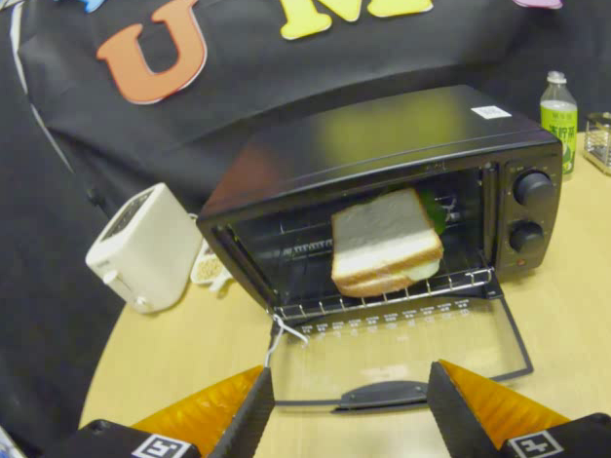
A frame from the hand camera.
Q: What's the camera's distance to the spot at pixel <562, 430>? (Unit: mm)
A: Approximately 48 millimetres.
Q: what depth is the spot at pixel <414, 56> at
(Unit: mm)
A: Roughly 595 millimetres.
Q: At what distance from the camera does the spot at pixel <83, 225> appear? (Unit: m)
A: The spot at pixel <83, 225> sits about 0.801 metres away.
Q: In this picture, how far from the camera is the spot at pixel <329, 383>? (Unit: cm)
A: That's 29.4 centimetres.
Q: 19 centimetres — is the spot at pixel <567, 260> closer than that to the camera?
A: no
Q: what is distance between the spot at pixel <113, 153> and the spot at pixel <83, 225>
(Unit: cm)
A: Best guess: 27.4 centimetres.
